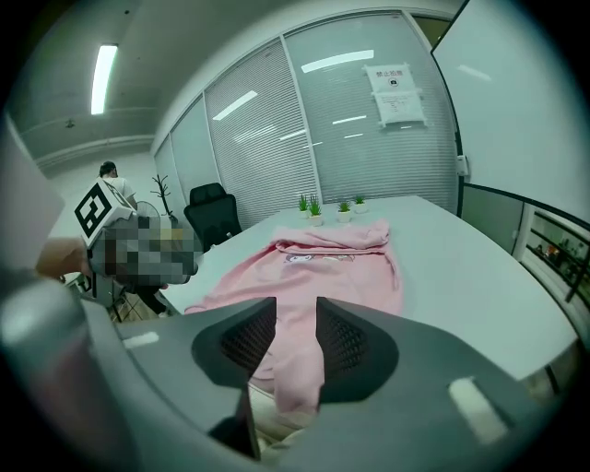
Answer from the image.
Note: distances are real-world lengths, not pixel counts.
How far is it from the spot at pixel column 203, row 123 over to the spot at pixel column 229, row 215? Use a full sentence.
Going straight from the spot at pixel column 203, row 123 to the spot at pixel column 229, row 215 covers 1.25 metres.

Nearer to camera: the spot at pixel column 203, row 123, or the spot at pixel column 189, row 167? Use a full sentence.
Between the spot at pixel column 203, row 123 and the spot at pixel column 189, row 167, the one closer to the camera is the spot at pixel column 203, row 123.

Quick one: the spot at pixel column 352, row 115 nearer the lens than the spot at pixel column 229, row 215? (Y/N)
Y.

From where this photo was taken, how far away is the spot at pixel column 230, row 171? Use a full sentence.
From where the picture was taken, the spot at pixel column 230, row 171 is about 1.37 metres away.

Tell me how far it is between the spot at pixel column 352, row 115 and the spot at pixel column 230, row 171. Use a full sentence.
The estimated distance from the spot at pixel column 230, row 171 to the spot at pixel column 352, row 115 is 1.27 metres.

